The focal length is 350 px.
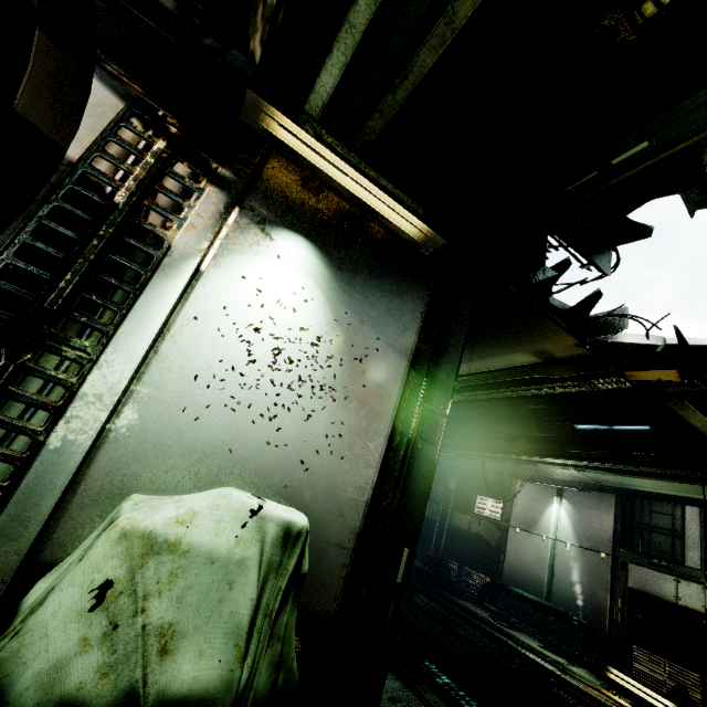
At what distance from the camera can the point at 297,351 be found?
2.30 metres

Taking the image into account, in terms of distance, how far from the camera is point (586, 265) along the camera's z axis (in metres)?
3.22

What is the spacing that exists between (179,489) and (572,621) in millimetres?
12311

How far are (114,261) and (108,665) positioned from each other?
5.71 ft

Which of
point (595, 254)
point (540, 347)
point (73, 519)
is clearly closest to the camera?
point (73, 519)

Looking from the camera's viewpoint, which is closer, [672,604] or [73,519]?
[73,519]

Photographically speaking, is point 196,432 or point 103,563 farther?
point 196,432

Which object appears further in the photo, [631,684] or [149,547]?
[631,684]

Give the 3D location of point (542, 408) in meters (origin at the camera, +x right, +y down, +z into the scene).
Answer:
(4.48, 1.29, 8.36)

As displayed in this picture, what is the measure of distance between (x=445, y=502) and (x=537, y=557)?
14.2ft

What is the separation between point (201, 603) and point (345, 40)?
255cm

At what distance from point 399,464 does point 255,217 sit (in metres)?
1.96

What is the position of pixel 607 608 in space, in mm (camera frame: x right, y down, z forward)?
(6869, 6899, 9578)

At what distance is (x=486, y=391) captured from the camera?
6598mm

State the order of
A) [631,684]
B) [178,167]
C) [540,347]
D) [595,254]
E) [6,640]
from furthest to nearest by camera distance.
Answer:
1. [631,684]
2. [540,347]
3. [595,254]
4. [178,167]
5. [6,640]

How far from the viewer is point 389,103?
1.98 meters

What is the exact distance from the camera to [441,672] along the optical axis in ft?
17.0

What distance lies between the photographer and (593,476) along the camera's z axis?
31.6 feet

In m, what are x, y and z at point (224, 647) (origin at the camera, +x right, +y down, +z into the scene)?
(-0.44, 1.02, 1.22)

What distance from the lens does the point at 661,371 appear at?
4180mm

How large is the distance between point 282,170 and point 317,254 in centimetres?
63

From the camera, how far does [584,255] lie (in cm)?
306

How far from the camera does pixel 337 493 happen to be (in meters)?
2.27
